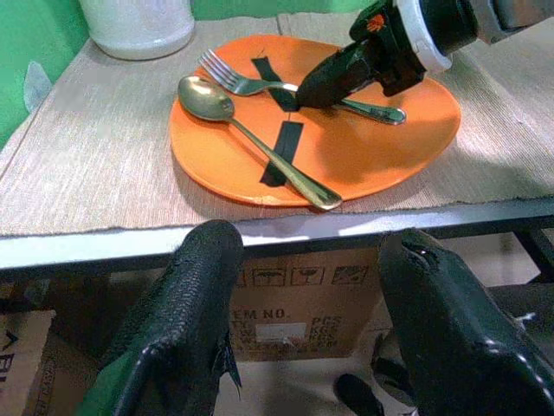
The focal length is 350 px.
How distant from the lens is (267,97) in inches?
12.02

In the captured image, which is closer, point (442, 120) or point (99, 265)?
point (99, 265)

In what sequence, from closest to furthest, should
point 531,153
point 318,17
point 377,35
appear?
1. point 377,35
2. point 531,153
3. point 318,17

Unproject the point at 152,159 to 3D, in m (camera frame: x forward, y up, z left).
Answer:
(0.260, 0.036, 0.094)

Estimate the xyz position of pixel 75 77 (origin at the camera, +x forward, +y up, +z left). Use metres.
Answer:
(0.322, 0.120, 0.189)

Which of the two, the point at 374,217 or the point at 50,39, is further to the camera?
the point at 50,39

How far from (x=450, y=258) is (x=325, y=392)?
80.4cm

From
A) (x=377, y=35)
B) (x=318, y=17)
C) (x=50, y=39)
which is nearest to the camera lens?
(x=377, y=35)

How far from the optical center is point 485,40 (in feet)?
0.616

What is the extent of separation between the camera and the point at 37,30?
1.003 ft

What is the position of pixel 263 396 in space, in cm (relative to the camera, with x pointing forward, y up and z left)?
(76.1, -40.8, 3.7)

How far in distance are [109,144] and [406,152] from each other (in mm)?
224

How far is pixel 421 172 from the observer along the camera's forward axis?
25.7 cm

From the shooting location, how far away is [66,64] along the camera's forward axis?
34.0 cm

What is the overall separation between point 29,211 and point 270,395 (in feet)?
2.254

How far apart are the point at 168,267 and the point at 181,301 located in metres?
0.013

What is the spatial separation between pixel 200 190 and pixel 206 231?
0.525 feet

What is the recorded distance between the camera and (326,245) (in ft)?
0.749

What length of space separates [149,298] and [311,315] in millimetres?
611

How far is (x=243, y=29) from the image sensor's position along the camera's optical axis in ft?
1.341

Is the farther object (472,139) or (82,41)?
(82,41)

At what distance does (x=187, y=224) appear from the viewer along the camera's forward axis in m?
0.227

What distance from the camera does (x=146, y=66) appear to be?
0.338 meters
